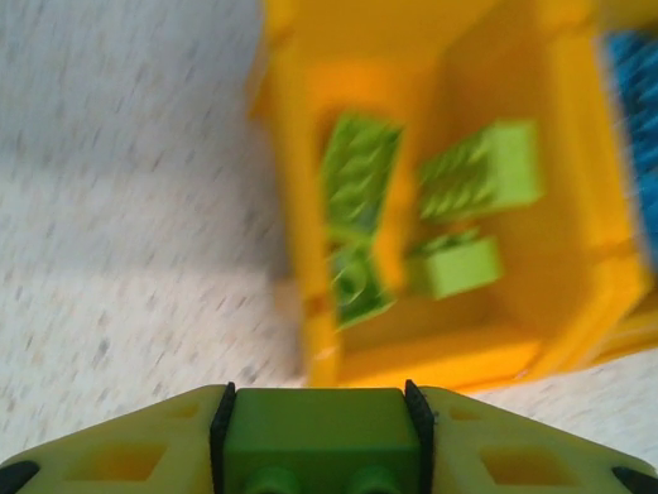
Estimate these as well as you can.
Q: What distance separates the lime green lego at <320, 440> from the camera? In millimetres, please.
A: 76
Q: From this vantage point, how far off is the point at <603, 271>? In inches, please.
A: 7
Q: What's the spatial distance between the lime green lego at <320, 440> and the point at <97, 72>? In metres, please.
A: 0.21
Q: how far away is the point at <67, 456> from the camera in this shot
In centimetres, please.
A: 6
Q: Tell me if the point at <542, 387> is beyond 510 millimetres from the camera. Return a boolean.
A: false
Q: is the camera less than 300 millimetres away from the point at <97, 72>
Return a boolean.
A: true
